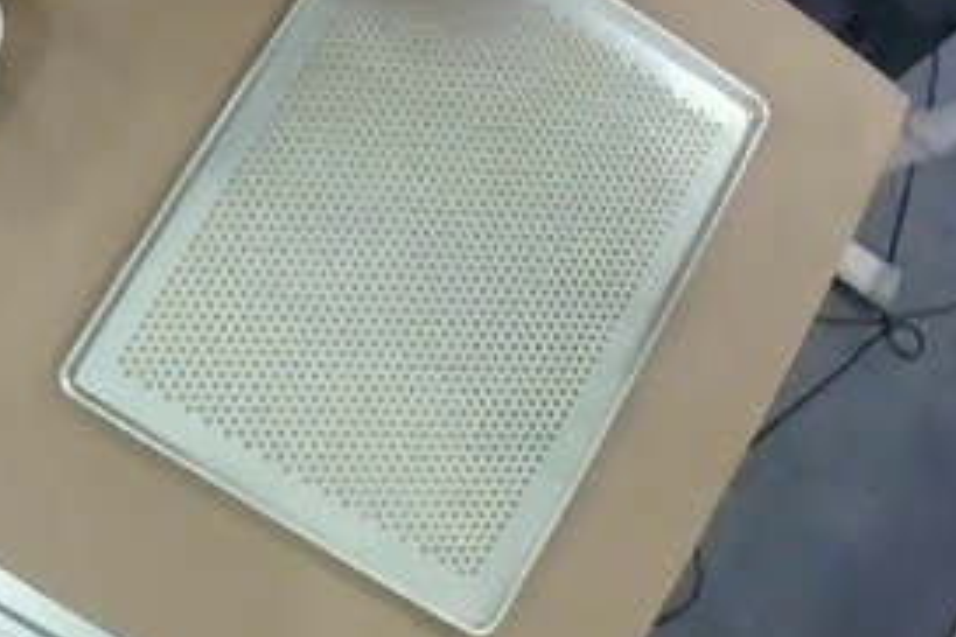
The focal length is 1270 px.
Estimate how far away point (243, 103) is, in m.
0.775
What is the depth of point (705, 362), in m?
0.804
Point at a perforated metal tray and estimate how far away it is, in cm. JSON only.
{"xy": [386, 309], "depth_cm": 77.7}
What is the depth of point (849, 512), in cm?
173.7
